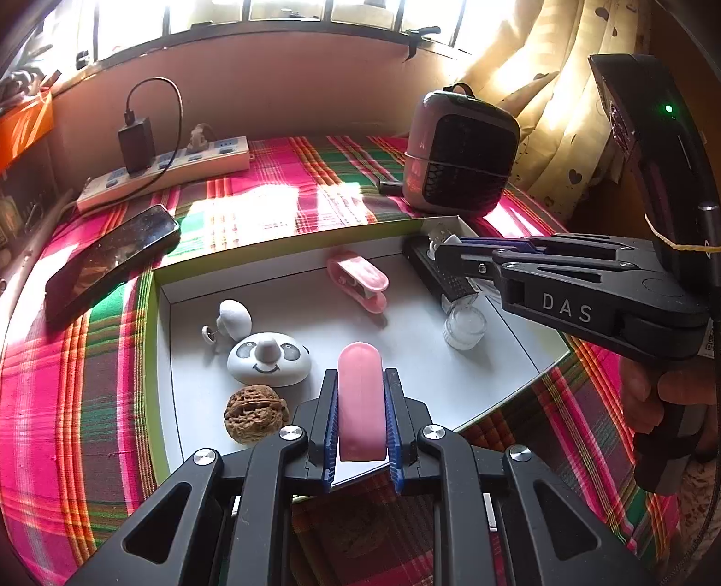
lens-to-point (x=421, y=210) distance: 29.2 centimeters
lens-to-point (x=272, y=152) distance: 36.6 centimeters
lens-to-point (x=533, y=510) distance: 4.1 centimeters
lens-to-point (x=454, y=122) distance: 21.6 centimeters
lens-to-point (x=158, y=279) distance: 15.2 centimeters
lens-to-point (x=245, y=404) distance: 11.2 centimeters
estimated 3D distance, point (x=422, y=419) to point (x=421, y=210): 24.8 centimeters
point (x=422, y=419) depth estimate: 8.5 centimeters
